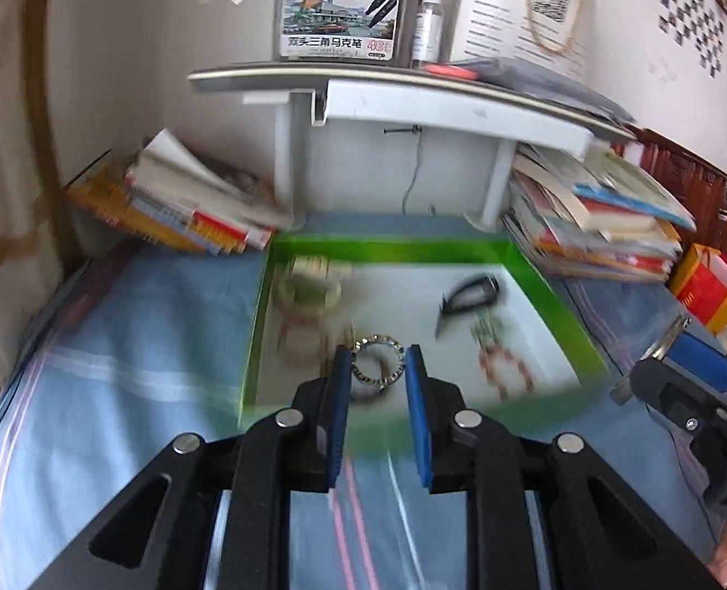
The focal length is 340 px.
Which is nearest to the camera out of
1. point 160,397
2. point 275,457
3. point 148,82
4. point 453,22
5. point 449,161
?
point 275,457

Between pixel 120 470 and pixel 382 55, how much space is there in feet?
1.514

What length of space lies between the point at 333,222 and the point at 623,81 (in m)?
0.686

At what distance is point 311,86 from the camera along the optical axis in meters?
0.207

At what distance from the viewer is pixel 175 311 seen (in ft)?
1.074

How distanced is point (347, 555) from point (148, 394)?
0.209 metres

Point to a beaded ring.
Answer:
[376,369]

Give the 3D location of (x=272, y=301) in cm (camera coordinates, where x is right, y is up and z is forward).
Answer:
(-8.7, -0.6, 31.7)

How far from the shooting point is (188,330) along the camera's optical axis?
1.017 feet

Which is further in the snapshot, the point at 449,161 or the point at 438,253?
the point at 449,161

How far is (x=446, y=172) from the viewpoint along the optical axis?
1.799ft

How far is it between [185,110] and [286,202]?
22.8cm

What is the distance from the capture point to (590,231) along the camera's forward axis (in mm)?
378

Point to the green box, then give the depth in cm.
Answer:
(569, 324), 26.9 cm

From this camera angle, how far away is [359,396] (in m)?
0.278

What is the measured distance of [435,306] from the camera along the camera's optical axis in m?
0.360

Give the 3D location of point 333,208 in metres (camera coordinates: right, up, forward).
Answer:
(-0.053, 0.148, 0.568)

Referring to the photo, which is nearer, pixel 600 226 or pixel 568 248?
pixel 600 226

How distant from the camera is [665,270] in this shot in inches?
16.63
